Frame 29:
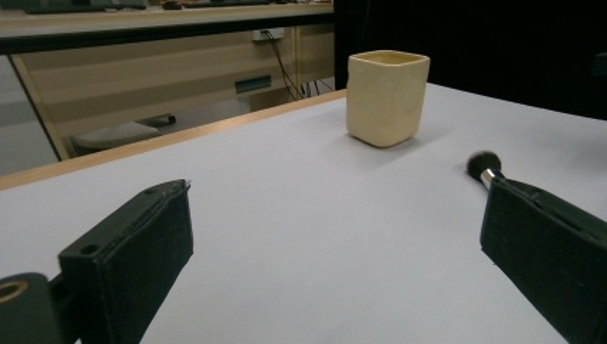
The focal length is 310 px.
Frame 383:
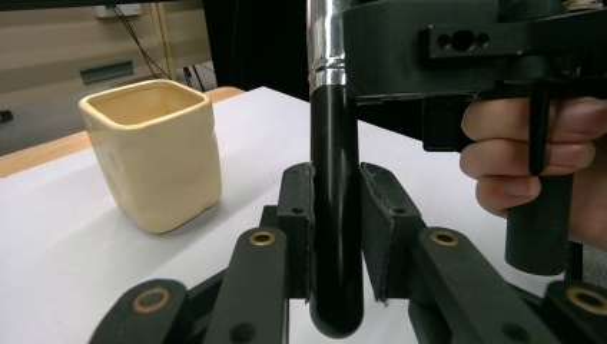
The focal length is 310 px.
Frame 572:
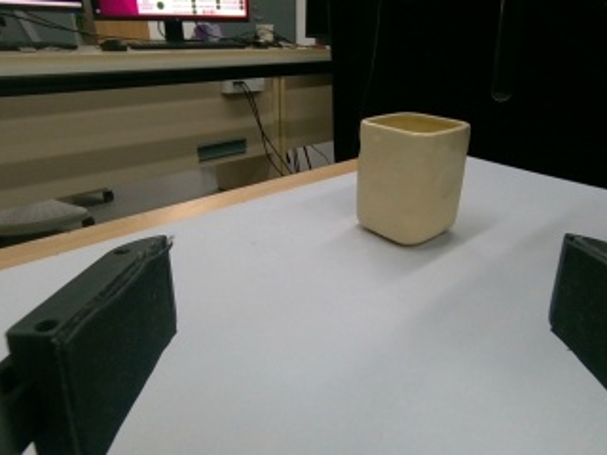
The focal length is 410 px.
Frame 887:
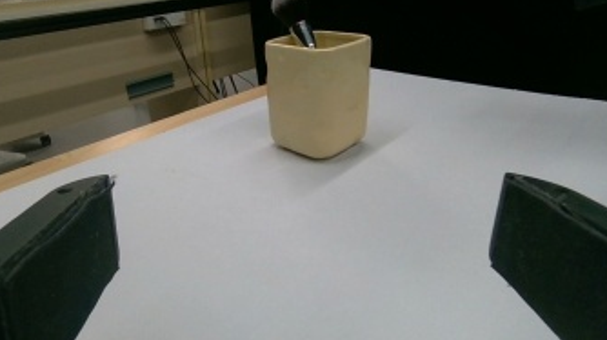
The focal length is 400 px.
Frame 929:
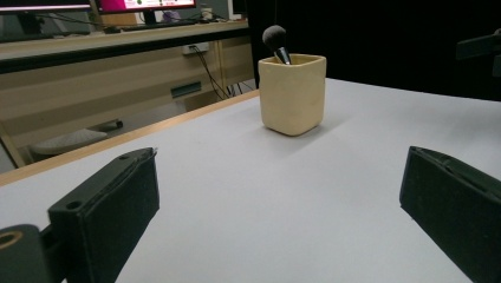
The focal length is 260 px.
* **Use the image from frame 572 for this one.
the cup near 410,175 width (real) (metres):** 0.10
